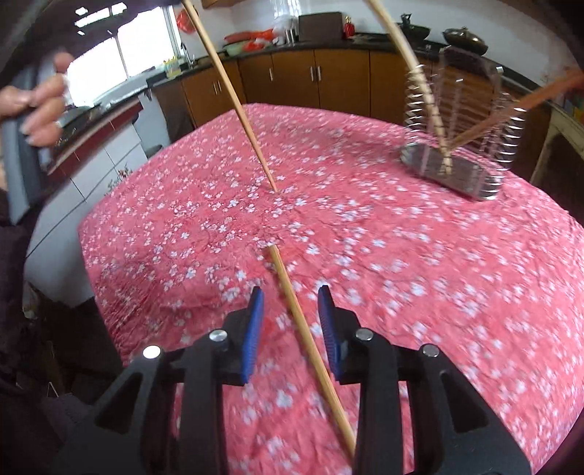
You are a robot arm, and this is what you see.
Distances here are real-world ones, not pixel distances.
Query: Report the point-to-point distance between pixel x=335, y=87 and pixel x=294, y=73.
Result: 33.1 centimeters
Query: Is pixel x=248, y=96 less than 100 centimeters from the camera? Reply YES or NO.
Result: NO
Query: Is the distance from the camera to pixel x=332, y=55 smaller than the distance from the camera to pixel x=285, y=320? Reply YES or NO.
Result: NO
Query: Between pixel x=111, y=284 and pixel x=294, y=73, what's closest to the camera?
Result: pixel x=111, y=284
